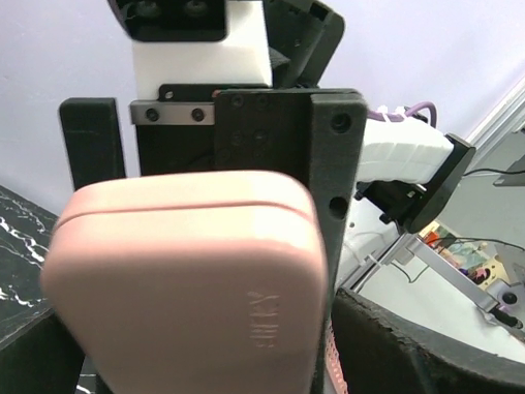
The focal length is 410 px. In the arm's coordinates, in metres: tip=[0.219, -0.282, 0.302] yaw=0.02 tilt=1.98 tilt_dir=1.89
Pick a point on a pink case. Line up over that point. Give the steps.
Pink case: pixel (186, 280)
Spot straight below the gripper: below the picture
Error right in the picture ≈ -0.022 m
Error up in the picture ≈ -0.051 m (measured in the arm's xy plane; from this camera angle, the point appears above the landing spot)
Picture right, in the arm's axes = (cos(yaw), sin(yaw)) = (cos(0.02), sin(0.02)) = (1.000, 0.020)
Picture up, in the arm's axes = (-sin(yaw), cos(yaw)) = (-0.020, 1.000)
Move = error right × picture right + error up × picture up = -0.022 × (1.000, 0.020) + (-0.051) × (-0.020, 1.000) = (-0.021, -0.051) m
Goal = tip + move = (0.219, -0.282) + (-0.021, -0.051) = (0.198, -0.333) m
Distance to move = √((-0.021)² + (-0.051)²) = 0.055 m
Lined up before the move (within 0.02 m)? 0.055 ≥ 0.02, so no
